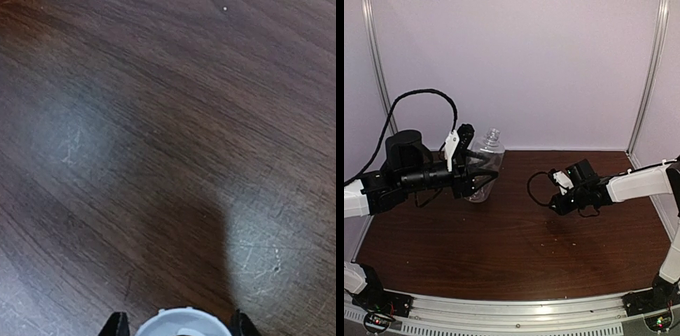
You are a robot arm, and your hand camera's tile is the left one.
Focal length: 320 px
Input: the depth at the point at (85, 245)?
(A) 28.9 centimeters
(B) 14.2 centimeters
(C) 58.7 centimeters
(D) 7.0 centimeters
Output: B
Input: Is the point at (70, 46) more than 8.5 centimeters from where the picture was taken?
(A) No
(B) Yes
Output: B
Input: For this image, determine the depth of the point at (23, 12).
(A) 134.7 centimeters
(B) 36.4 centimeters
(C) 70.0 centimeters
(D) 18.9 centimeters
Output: D
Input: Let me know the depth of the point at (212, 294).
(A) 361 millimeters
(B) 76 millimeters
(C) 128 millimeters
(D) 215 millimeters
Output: C
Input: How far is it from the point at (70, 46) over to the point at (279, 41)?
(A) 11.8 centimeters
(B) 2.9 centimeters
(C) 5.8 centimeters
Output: A
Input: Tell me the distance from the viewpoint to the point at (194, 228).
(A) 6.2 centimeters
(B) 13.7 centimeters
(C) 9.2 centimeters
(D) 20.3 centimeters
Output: B
